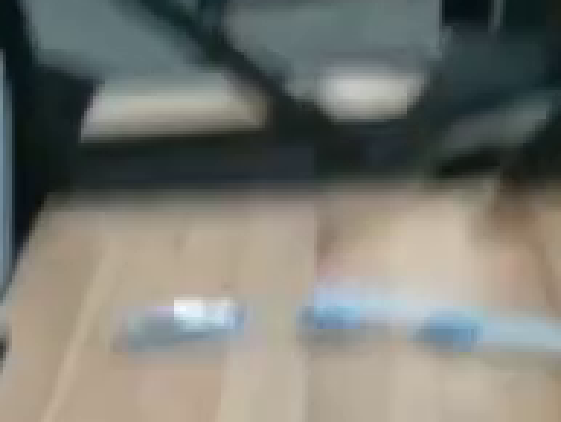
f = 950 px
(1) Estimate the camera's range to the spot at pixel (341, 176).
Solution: 656 millimeters
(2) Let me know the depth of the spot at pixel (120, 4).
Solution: 599 millimeters
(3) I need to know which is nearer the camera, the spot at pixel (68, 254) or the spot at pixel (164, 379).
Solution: the spot at pixel (164, 379)
